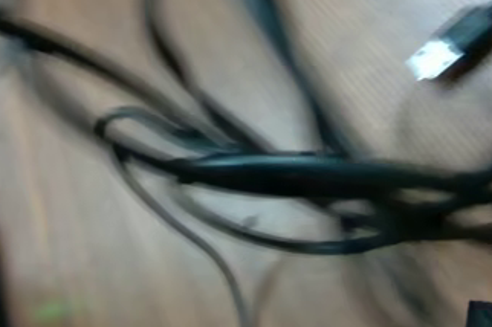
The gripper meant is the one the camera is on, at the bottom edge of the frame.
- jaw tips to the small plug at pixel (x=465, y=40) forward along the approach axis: 0.10 m
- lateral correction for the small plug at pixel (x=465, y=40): Right
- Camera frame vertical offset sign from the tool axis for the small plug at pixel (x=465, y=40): Up
